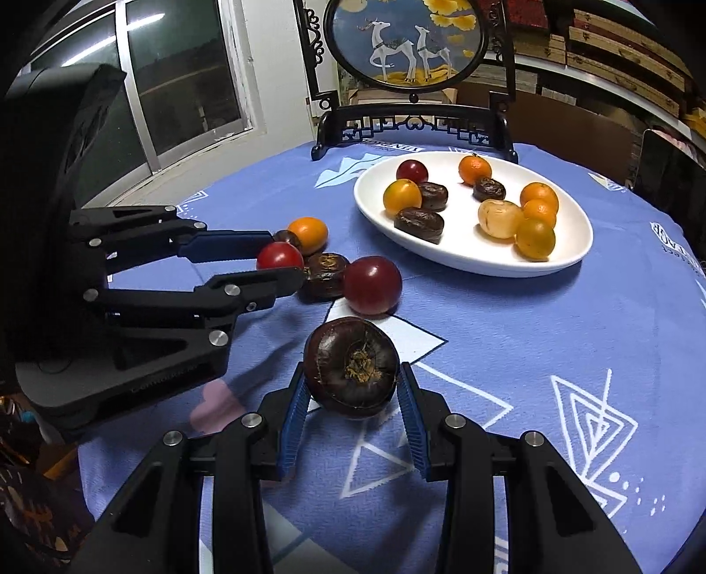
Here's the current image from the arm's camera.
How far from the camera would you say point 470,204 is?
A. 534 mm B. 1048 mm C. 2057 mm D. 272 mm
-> D
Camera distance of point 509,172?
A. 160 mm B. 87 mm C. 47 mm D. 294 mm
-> D
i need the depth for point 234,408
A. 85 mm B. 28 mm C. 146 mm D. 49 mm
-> C
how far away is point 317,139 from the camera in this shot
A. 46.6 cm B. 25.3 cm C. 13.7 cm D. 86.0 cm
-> A
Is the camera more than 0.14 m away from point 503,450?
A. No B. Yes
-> A
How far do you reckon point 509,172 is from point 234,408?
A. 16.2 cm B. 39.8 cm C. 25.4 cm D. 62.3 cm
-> B
